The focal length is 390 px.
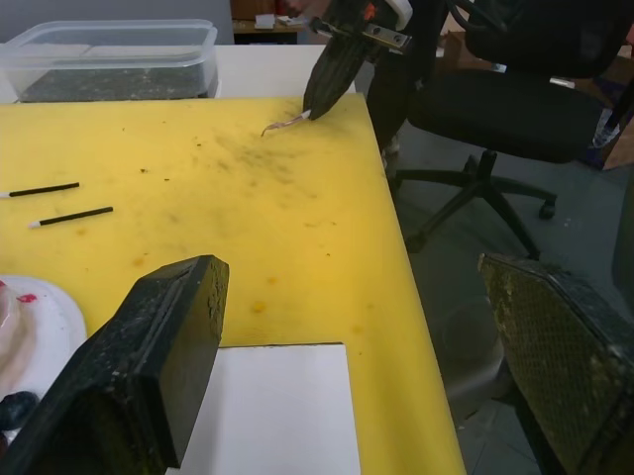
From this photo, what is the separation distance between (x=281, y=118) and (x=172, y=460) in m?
0.336

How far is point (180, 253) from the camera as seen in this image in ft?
0.764

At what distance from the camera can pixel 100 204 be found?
267mm

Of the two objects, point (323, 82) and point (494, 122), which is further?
point (494, 122)

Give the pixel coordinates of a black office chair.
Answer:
(516, 98)

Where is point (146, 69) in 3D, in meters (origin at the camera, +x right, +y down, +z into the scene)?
(-0.165, -0.161, 0.381)

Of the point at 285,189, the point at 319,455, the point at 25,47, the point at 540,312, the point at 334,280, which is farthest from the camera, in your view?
the point at 25,47

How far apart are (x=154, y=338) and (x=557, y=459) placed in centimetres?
7.6

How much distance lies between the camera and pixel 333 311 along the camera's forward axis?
205mm

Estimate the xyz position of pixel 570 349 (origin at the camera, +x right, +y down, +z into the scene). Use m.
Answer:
(0.045, 0.020, 0.067)

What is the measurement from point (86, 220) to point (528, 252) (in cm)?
133.2

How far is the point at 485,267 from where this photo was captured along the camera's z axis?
0.099 meters

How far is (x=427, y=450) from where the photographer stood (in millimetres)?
153

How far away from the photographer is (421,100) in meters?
1.028

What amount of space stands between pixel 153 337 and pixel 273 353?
119mm

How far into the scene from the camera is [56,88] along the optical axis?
388 mm

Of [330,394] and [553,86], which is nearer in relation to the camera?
[330,394]

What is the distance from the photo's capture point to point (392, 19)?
0.312m
